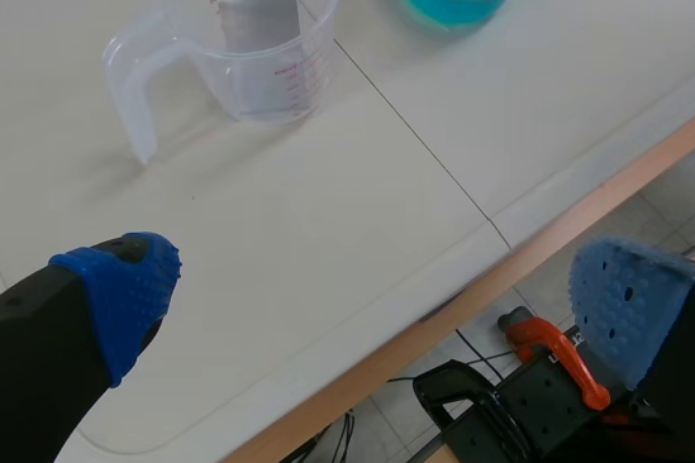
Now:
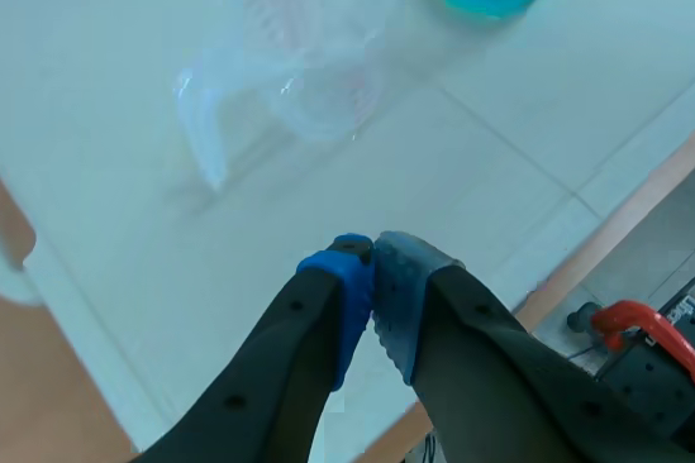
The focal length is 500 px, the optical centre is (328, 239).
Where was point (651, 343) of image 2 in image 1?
[553, 360]
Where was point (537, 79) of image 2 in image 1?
[478, 100]
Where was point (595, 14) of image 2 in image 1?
[545, 45]
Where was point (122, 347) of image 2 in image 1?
hidden
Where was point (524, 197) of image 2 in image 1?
[443, 217]
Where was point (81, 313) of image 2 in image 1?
out of view
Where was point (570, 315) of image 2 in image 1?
[501, 316]
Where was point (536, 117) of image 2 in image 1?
[469, 138]
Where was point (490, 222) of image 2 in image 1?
[407, 236]
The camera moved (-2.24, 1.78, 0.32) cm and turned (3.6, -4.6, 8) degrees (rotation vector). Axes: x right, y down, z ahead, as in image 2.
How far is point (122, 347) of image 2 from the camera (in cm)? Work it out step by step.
Same point in image 1: hidden, so can't triangulate
Depth by eye ≈ 27.3 cm
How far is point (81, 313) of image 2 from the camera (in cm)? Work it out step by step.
Same point in image 1: out of view, so can't triangulate
Depth by eye ≈ 28.3 cm
